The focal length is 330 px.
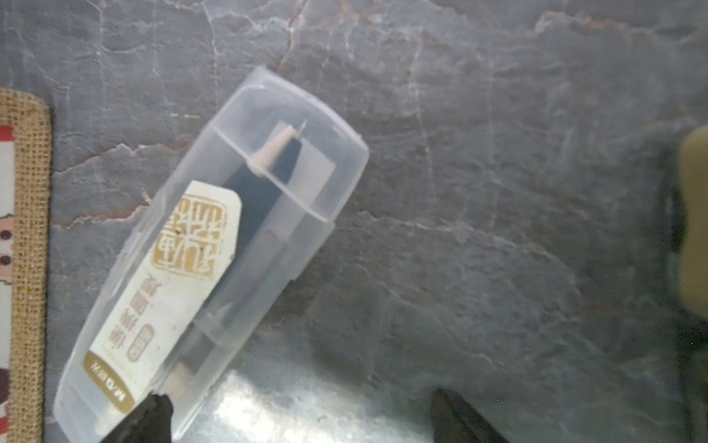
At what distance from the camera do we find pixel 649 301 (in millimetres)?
97

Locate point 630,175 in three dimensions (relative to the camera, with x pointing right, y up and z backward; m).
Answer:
(0.069, 0.011, -0.096)

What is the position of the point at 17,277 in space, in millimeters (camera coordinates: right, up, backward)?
(-130, -20, -108)

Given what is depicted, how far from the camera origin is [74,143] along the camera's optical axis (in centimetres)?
10.9

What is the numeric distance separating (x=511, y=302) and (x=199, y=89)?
0.113m

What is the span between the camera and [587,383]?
9.9 centimetres

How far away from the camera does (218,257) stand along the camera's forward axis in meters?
0.087

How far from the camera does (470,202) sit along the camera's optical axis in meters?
0.099

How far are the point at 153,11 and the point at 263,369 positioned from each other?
4.69 inches

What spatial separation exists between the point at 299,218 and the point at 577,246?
0.076 metres

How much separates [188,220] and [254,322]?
0.127ft

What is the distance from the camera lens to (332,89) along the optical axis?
101mm

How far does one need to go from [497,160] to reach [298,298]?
2.70 inches

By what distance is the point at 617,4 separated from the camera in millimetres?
95

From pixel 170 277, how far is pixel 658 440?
135 millimetres

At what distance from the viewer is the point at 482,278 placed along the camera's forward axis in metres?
0.100

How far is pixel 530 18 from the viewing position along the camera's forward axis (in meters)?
0.096

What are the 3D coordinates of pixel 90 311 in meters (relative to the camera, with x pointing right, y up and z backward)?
(-0.101, -0.032, -0.111)
